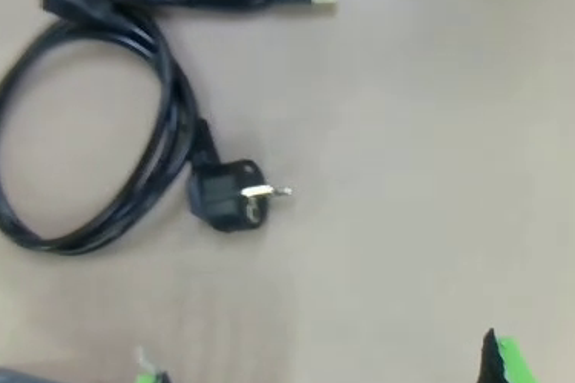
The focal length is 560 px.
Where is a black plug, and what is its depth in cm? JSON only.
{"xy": [232, 195], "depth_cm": 27.8}
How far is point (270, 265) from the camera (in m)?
0.311
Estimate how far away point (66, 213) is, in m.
0.314
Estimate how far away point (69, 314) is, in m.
0.321
